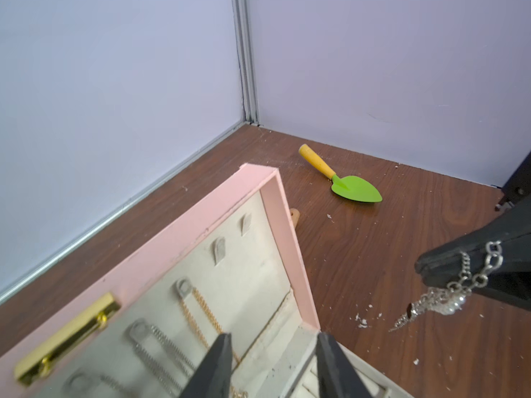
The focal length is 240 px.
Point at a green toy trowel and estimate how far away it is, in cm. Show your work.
Location: (350, 187)
Endpoints: (307, 160), (376, 202)
Span in pixels = √((376 - 307)² + (202 - 160)²) = 81 px
Physical span ≈ 16.4 cm
Depth = focal length × physical span / span in pixels = 240 × 16.4 / 81 = 48.6 cm
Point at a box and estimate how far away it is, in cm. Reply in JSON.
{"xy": [216, 275], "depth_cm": 15.2}
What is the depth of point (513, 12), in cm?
38.7
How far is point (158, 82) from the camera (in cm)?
50.3
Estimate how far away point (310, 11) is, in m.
0.538
